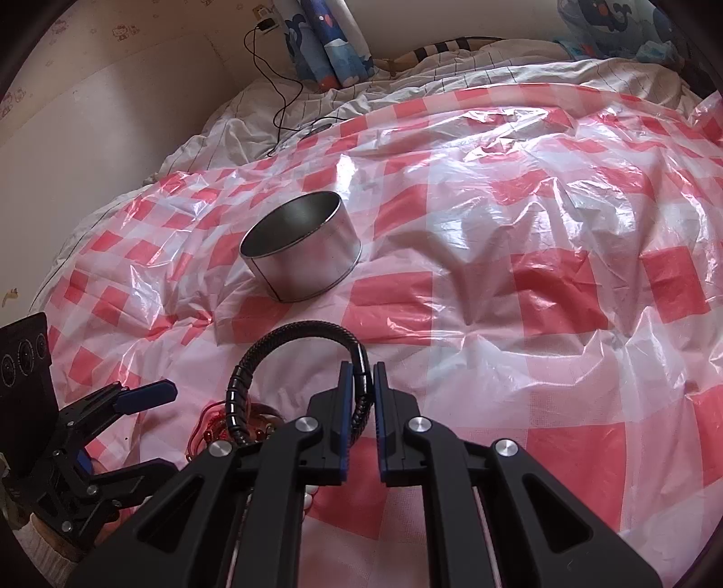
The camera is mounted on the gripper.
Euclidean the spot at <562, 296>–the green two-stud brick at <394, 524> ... Not in the image
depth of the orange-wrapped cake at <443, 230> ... Can't see any orange-wrapped cake
